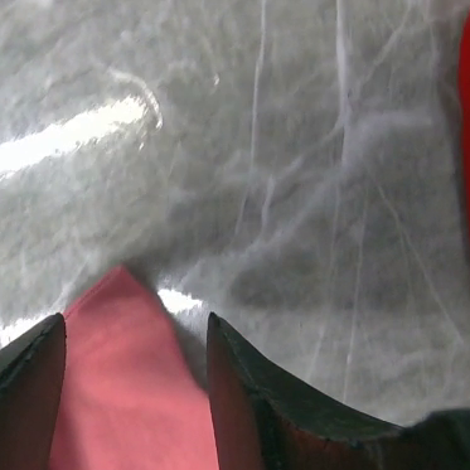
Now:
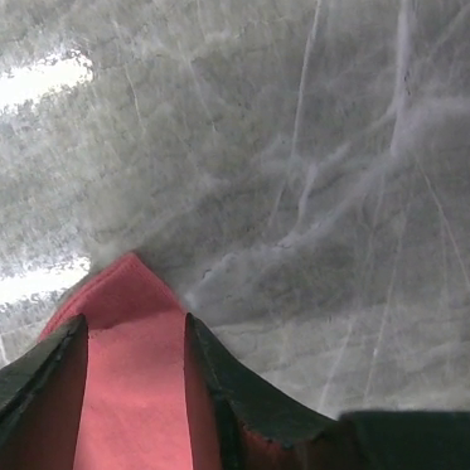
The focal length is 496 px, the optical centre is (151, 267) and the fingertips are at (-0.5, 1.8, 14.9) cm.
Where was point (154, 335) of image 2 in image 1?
[140, 338]
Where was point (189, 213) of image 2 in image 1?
[163, 222]
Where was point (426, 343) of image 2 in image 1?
[398, 350]
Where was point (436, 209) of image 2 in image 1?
[392, 217]
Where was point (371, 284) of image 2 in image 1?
[337, 289]
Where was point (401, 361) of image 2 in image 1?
[375, 368]
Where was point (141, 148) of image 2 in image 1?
[118, 163]
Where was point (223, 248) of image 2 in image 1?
[195, 255]
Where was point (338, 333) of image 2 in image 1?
[310, 338]
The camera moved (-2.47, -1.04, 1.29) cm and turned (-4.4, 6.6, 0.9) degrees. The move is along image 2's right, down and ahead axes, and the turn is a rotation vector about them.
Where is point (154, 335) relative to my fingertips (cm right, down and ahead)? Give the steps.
Same point in image 1: (140, 338)
Lens distortion: small
Corrected for the turn = (140, 338) rotated by (4.4, -6.6, -0.9) degrees = (84, 301)
Disparity in x = 84 - 154 = -70 px
Pixels from centre = 84 - 151 = -67 px
Depth = (focal length * move right - pixels from centre * move ahead) / disparity = (496 * (-2.47) - (-67) * 1.29) / (-70) = (-1225.12 - (-86.43)) / (-70) = -1138.69 / (-70) = 16.3 cm
Right of the camera = (x - centre x) * depth / focal length = (154 - 151) * 16.3 / 496 = 0.1 cm
Down from the camera = (y - centre y) * depth / focal length = (335 - 267) * 16.3 / 496 = 2.2 cm
Offset = (right, down, depth) - fingertips = (0.1, 2.2, 16.3) - (-0.5, 1.8, 14.9) = (0.6, 0.4, 1.4) cm
Would the fingertips close on that exact spot? maybe
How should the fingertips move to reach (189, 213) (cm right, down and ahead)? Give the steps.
Same point in image 1: (163, 222)
Lens distortion: small
Corrected for the turn = (163, 222) rotated by (4.4, -6.6, -0.9) degrees = (105, 183)
Disparity in x = 105 - 189 = -84 px
Pixels from centre = 105 - 151 = -46 px
Depth = (focal length * move right - pixels from centre * move ahead) / disparity = (496 * (-2.47) - (-46) * 1.29) / (-84) = (-1225.12 - (-59.34)) / (-84) = -1165.78 / (-84) = 13.9 cm
Right of the camera = (x - centre x) * depth / focal length = (189 - 151) * 13.9 / 496 = 1.1 cm
Down from the camera = (y - centre y) * depth / focal length = (213 - 267) * 13.9 / 496 = -1.5 cm
Offset = (right, down, depth) - fingertips = (1.1, -1.5, 13.9) - (-0.5, 1.8, 14.9) = (1.6, -3.3, -1.0) cm
Would the fingertips close on that exact spot? no
